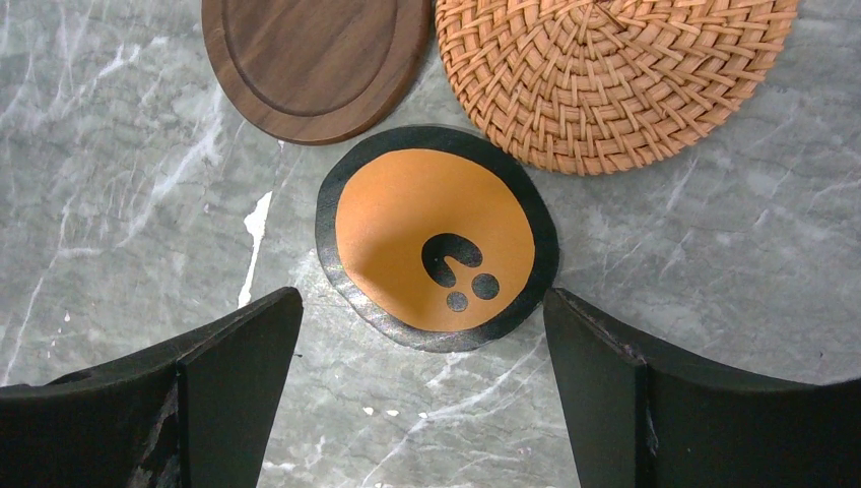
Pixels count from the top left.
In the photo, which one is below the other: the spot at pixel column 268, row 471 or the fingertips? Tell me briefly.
The spot at pixel column 268, row 471 appears below the fingertips in the photo.
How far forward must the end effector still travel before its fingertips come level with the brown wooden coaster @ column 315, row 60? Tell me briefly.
Estimated 6.9 cm.
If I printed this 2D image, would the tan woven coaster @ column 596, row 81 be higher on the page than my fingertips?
Yes.
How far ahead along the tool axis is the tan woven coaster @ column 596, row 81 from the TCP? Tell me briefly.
About 4.1 cm.
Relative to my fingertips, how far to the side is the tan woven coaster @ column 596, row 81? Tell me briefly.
5.3 cm to the right, more or less.
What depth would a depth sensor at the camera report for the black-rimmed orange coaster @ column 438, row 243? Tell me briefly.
Looks like 15.9 cm.
